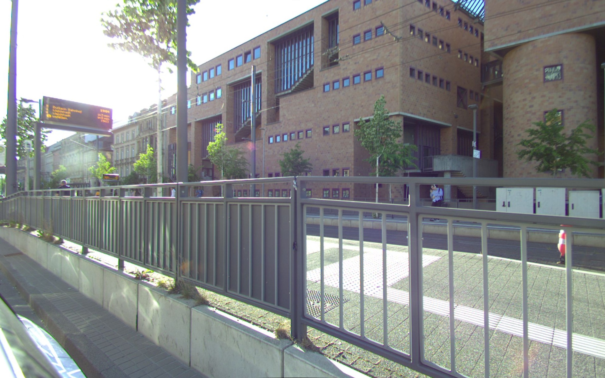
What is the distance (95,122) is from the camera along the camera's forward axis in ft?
29.3

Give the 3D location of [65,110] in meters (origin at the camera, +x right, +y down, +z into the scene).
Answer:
(-6.18, -1.99, 8.36)

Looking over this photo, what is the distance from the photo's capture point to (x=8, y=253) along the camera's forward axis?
24.4 ft

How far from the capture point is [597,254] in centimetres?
723

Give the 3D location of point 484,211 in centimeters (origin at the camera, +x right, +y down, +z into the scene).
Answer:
(744, 93, 1255)

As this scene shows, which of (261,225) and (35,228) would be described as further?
(261,225)

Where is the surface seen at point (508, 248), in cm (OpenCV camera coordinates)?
(526, 147, 786)

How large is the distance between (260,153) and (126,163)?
42765 mm

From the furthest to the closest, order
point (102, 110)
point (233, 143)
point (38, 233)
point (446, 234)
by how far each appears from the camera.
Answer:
point (233, 143) → point (446, 234) → point (102, 110) → point (38, 233)

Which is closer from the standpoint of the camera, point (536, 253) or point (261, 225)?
point (536, 253)

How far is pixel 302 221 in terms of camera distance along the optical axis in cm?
1472

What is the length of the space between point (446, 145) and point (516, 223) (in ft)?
76.3

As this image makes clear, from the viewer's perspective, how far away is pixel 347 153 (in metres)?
30.8

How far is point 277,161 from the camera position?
3741cm

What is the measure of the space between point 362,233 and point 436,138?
26.2 meters

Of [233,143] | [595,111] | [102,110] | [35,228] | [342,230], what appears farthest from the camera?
[233,143]

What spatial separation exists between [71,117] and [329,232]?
8540 mm

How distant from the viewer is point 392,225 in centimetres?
1184

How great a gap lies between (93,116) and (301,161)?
74.6ft

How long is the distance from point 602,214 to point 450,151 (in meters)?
23.6

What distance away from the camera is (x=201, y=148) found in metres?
50.7

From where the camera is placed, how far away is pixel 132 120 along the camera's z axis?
66971 mm
